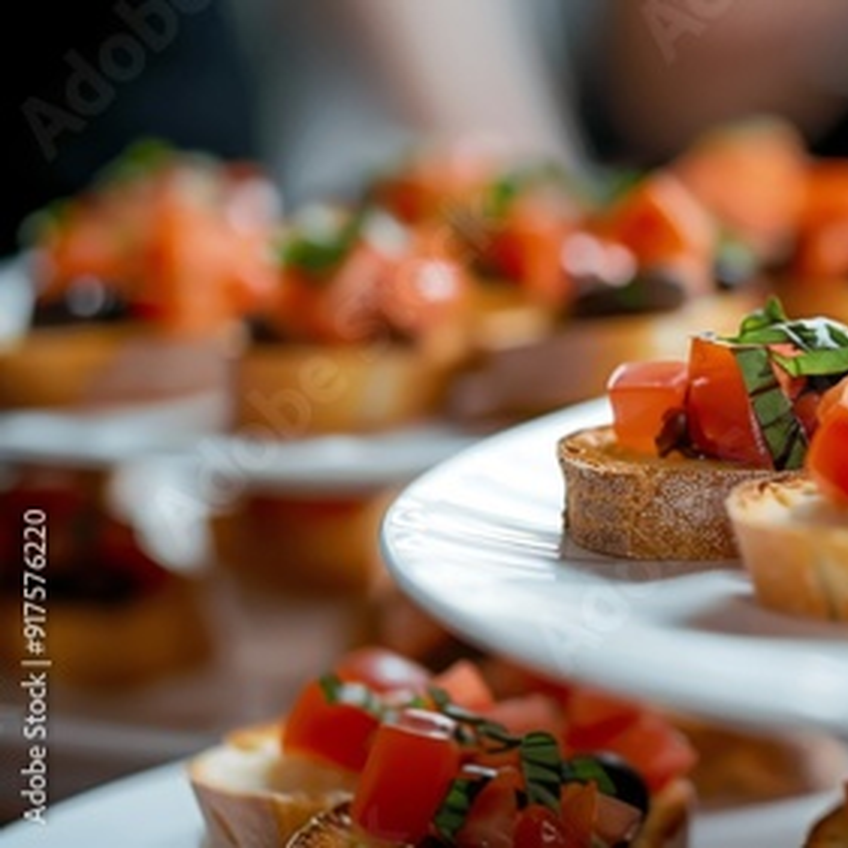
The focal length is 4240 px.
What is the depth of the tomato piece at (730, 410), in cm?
64.7
